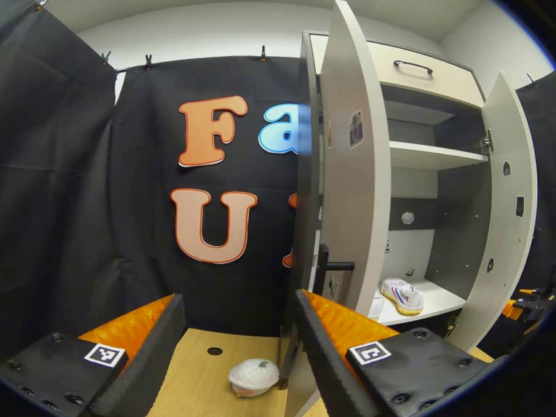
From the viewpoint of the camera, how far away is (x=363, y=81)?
7.30 inches

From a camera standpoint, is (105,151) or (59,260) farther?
(105,151)

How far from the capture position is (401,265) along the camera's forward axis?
2.612 feet

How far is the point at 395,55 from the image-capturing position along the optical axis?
1.493 ft

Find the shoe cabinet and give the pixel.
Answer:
(431, 81)

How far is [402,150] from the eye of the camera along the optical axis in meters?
0.53

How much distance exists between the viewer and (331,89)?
0.35 metres

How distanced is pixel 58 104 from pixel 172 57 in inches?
29.97

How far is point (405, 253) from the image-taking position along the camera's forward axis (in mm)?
794

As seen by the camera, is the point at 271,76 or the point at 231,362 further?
the point at 271,76

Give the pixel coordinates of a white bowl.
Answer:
(253,375)

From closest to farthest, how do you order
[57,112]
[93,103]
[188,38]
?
1. [57,112]
2. [93,103]
3. [188,38]

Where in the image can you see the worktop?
(201, 405)

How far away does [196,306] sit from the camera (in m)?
0.91

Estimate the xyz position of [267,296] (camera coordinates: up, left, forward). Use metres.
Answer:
(-0.422, 0.032, 0.919)

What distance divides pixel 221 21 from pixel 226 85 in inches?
26.88

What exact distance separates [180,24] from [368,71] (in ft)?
5.24

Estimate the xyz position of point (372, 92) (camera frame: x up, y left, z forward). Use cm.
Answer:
(12.0, -9.5, 18.1)

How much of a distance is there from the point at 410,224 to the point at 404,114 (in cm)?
45.3

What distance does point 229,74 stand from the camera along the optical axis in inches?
36.58
